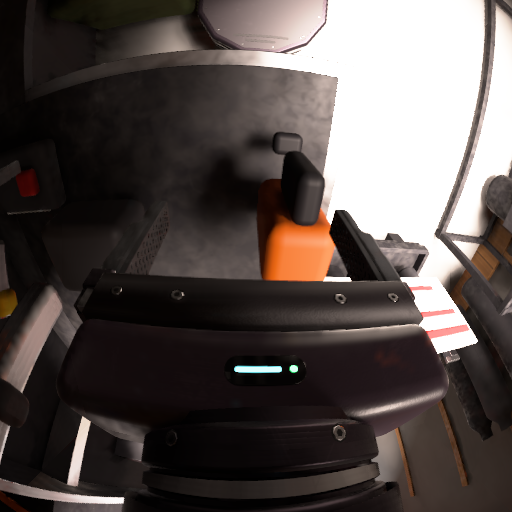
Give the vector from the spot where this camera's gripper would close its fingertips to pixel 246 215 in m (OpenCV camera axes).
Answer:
(-0.016, -0.056, 0.337)

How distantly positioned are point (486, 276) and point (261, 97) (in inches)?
95.59

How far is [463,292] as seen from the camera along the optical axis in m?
1.561

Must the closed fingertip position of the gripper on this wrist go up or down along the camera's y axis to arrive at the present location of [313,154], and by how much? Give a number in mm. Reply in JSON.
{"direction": "up", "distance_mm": 162}

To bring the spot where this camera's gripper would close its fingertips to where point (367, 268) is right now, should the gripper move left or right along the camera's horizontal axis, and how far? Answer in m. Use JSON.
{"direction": "right", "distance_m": 0.057}

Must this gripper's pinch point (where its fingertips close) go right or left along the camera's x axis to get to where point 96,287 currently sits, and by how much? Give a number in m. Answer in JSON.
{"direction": "left", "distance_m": 0.049}

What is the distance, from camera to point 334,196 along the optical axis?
139.1 cm

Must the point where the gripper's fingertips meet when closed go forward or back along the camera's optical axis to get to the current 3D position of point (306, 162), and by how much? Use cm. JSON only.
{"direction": "forward", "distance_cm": 8.4}

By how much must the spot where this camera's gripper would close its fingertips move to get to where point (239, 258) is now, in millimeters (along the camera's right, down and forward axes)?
(-35, 32, 403)

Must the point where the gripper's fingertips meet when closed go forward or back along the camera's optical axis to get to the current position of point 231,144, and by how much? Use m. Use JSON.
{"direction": "forward", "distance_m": 0.248}

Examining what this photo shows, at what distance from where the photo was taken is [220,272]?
0.589m

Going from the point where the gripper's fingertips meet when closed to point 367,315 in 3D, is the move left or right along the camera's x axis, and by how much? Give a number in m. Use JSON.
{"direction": "right", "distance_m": 0.037}

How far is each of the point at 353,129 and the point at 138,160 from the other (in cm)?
116.0

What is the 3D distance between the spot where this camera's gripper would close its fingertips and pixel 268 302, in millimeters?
99

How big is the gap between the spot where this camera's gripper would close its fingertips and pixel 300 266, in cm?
11.9

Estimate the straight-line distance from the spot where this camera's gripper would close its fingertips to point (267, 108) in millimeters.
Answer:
309

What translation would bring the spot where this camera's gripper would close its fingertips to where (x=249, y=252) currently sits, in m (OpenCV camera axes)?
(-0.012, 0.018, 0.394)

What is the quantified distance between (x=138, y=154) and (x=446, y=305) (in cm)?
129.9

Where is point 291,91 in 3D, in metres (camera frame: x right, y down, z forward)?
(0.060, -0.279, 0.353)

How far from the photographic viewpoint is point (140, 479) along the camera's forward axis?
4.202ft
